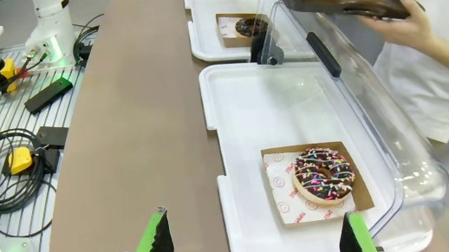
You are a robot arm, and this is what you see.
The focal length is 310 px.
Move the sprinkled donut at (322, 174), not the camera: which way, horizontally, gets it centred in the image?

left

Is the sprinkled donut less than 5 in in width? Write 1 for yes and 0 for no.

1

